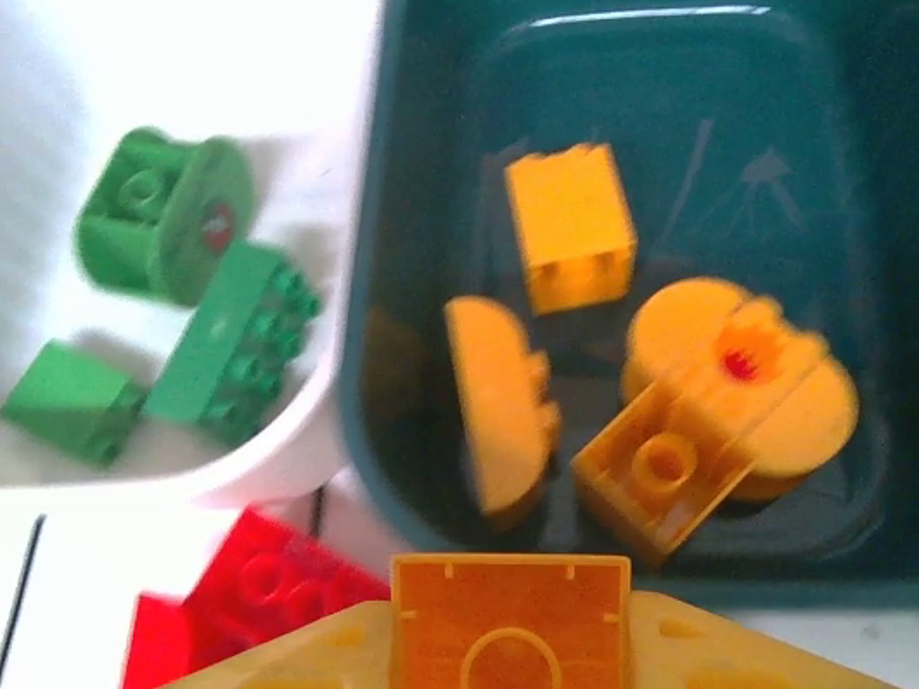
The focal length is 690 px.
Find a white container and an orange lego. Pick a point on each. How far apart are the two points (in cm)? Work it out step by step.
White container: at (64, 57), depth: about 27.9 cm
Orange lego: at (575, 232), depth: about 20.3 cm
Gap in the image plane: about 22.0 cm
Depth gap = 27.9 - 20.3 = 7.6 cm
Distance = sqrt(gap in the image plane^2 + depth gap^2) = sqrt(22.0^2 + 7.6^2) = 23.3 cm
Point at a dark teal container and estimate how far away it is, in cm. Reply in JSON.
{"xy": [810, 123], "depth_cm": 24.4}
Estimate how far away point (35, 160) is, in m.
0.267
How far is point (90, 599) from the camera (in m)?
0.218
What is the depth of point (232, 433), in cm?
21.5
